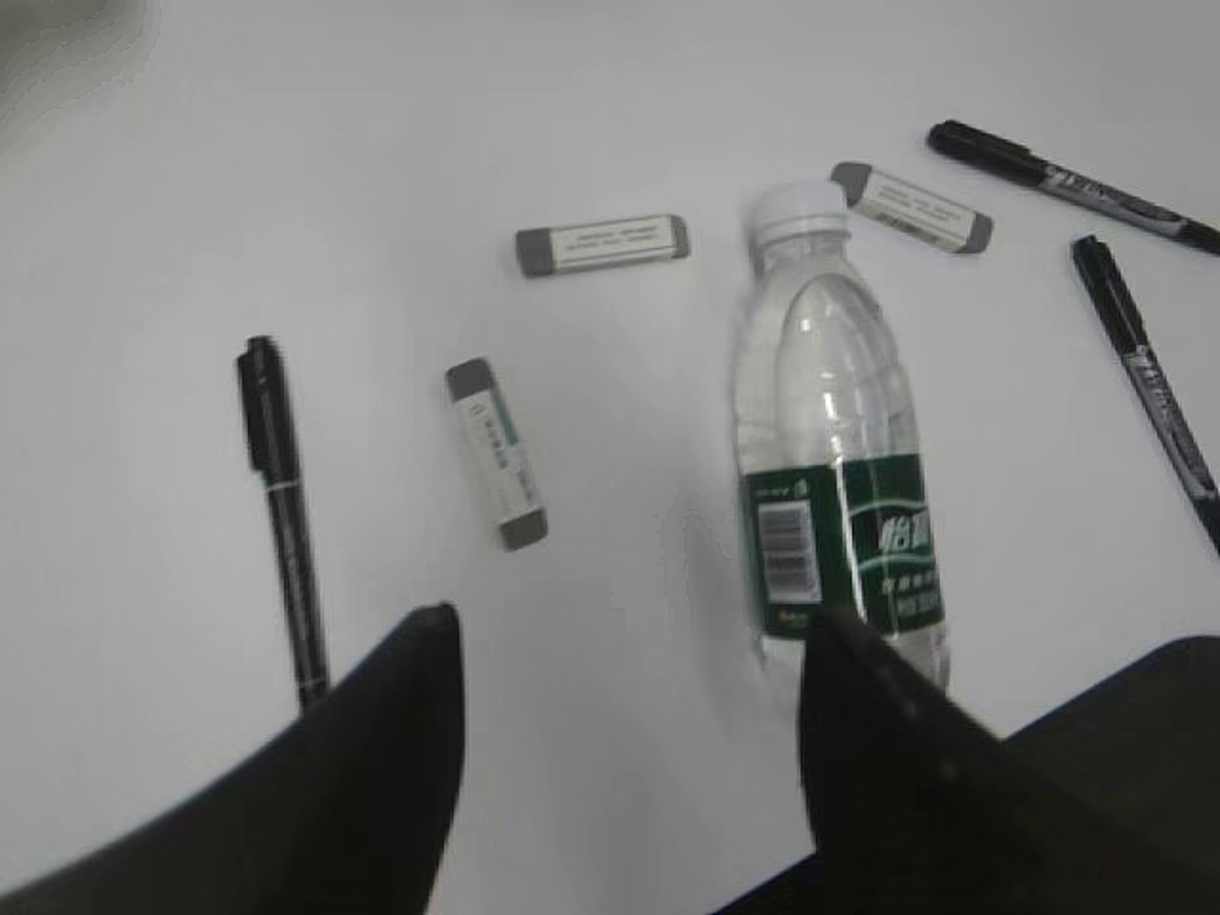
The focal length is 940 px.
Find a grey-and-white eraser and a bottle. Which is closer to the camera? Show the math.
Grey-and-white eraser: pixel (616, 243), depth ≈ 33.4 cm
Bottle: pixel (835, 528), depth ≈ 28.7 cm
Depths: 28.7 < 33.4
Closer: bottle
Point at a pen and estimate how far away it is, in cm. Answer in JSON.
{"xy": [1011, 161], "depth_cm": 36.8}
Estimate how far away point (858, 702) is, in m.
0.096
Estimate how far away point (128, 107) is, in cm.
31.9
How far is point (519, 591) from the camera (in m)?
0.325
